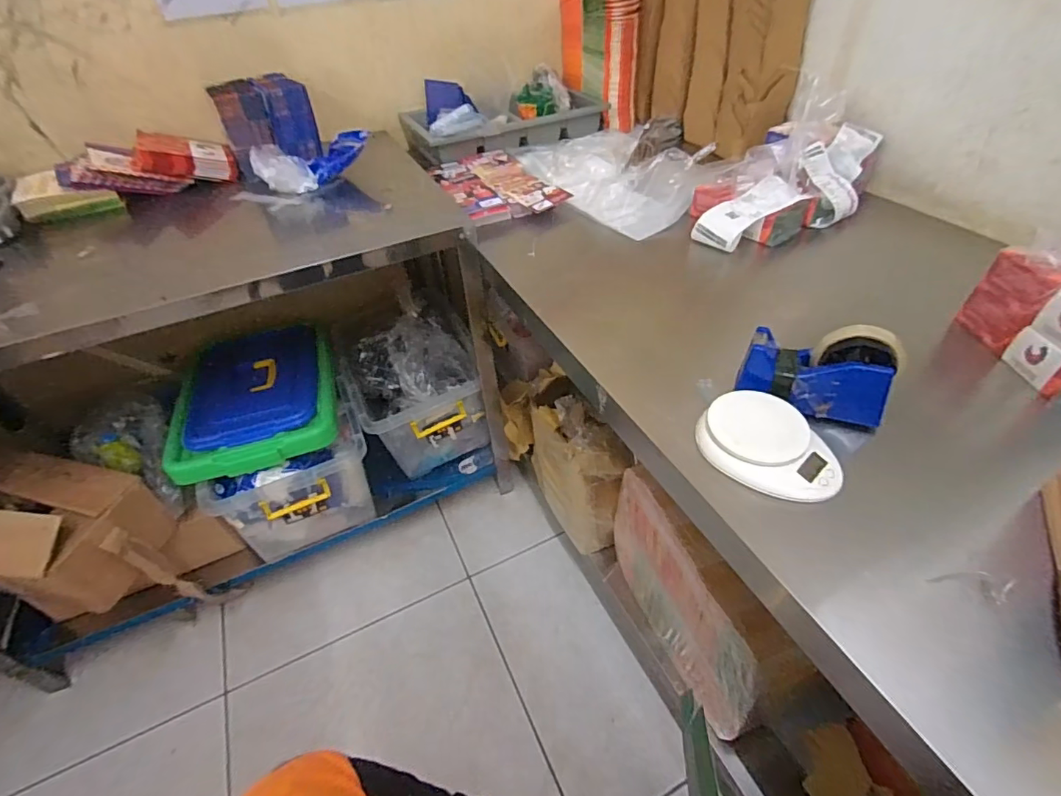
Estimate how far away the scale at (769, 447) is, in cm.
55.3
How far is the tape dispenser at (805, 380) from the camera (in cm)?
58.6
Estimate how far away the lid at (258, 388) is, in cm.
125.7
